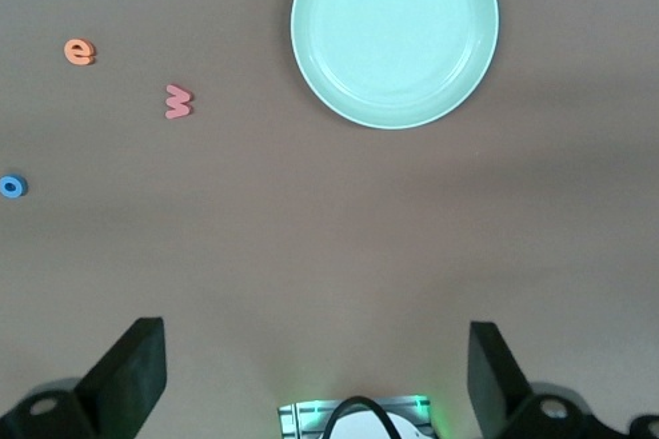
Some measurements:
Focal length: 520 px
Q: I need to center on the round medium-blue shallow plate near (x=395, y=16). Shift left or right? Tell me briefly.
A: Right, no doubt.
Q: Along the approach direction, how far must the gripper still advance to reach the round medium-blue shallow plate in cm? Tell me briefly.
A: Around 36.0 cm to go.
